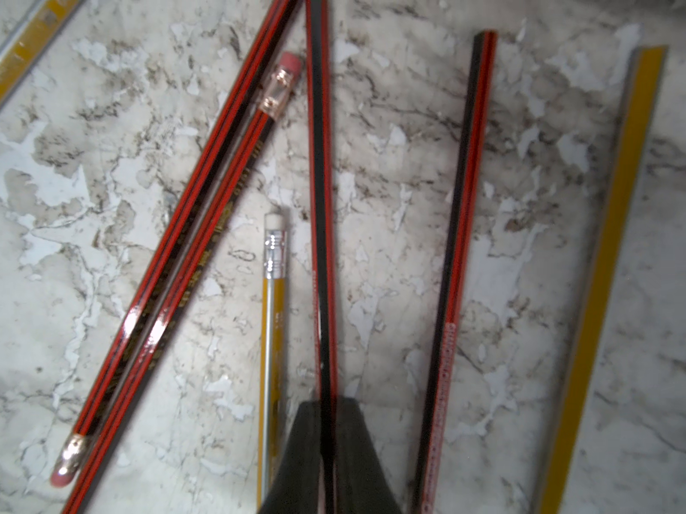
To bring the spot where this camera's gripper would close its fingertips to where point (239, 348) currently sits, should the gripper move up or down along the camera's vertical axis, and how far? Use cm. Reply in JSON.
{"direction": "up", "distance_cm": 2.1}

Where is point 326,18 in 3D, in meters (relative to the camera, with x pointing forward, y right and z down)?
(0.093, -0.006, -0.072)

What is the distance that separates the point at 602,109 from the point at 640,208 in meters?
0.033

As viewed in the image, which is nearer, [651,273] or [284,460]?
[284,460]

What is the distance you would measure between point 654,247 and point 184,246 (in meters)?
0.154

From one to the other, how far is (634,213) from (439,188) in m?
0.063

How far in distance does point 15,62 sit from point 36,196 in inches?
1.59

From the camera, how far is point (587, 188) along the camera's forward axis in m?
0.100

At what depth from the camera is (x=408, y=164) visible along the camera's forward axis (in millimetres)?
97

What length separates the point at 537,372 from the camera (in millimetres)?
102

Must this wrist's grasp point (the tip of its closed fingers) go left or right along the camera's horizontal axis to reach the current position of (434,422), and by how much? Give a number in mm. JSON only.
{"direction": "right", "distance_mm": 36}

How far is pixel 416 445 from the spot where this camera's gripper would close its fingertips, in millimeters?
34

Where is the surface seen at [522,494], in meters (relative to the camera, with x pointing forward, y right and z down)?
(0.104, 0.060, 0.076)

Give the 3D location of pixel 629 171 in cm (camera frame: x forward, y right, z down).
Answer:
(9.5, 8.7, -2.5)

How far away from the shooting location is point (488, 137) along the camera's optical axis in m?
0.098

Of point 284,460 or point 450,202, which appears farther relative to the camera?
point 450,202

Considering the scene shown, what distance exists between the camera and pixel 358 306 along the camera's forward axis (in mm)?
98

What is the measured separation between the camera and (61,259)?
0.305 ft

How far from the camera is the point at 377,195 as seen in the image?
0.318 feet

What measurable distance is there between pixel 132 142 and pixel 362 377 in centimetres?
10.9

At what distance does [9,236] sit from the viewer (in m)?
0.092

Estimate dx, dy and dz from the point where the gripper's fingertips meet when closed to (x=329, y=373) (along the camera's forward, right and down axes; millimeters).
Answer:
(1, 3, -14)

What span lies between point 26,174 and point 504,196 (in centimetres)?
16.3

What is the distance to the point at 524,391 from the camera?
102mm
